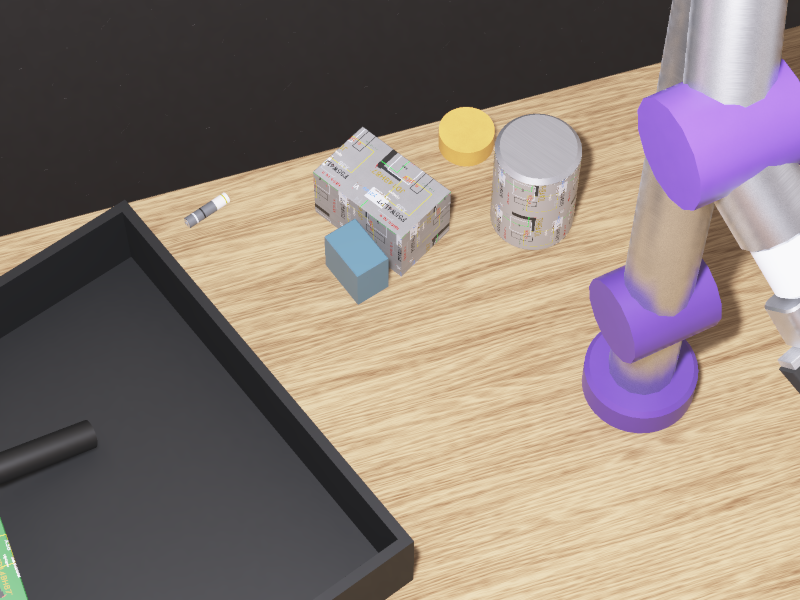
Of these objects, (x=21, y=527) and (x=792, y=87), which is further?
(x=21, y=527)

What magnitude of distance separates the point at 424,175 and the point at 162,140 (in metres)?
0.60

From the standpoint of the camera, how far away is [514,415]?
177.9cm

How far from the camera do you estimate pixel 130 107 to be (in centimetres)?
228.5

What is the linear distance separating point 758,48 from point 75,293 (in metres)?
0.80

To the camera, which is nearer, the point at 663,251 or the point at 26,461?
the point at 663,251

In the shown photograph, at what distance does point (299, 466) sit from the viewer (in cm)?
175.0

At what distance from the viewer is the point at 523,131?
1793 millimetres

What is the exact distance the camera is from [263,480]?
1744 mm

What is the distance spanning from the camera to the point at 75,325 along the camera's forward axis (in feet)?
5.97

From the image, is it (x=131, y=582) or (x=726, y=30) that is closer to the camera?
(x=726, y=30)

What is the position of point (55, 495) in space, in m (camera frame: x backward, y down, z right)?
(-1.736, 0.161, -0.283)

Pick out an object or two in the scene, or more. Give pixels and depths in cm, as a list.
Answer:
- can (535,181): 176.9 cm
- block (356,261): 179.9 cm

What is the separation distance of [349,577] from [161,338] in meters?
0.31

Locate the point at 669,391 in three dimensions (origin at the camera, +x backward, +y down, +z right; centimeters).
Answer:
(-175.1, 7.6, 22.3)

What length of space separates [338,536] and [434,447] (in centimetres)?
11.4

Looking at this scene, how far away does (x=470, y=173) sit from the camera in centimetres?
190.4

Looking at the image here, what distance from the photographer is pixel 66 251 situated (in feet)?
5.84
